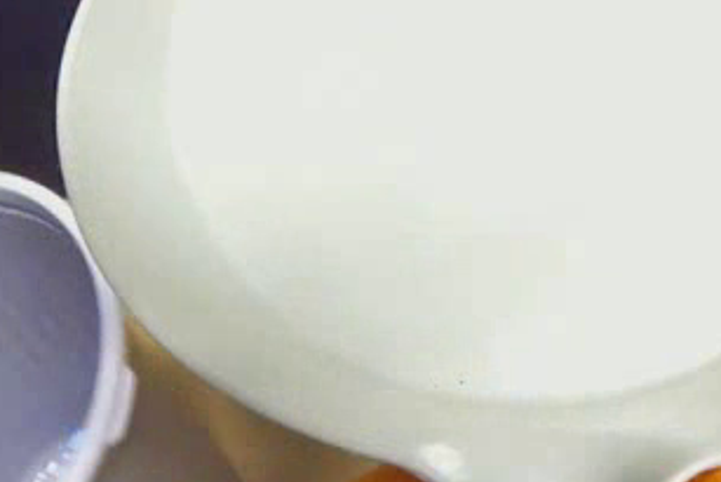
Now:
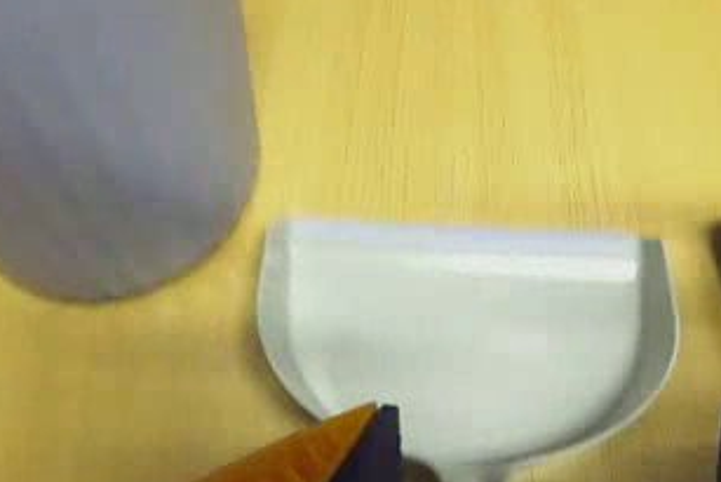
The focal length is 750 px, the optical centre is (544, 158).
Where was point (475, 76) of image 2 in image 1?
hidden
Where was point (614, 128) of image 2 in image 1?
hidden
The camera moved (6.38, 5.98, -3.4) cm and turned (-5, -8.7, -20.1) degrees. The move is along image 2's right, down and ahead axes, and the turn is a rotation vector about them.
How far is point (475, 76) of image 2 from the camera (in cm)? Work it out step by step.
Match in image 1: hidden, so can't triangulate
Depth ~ 30.7 cm
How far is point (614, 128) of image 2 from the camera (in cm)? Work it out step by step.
Match in image 1: hidden, so can't triangulate
Depth ~ 30.1 cm
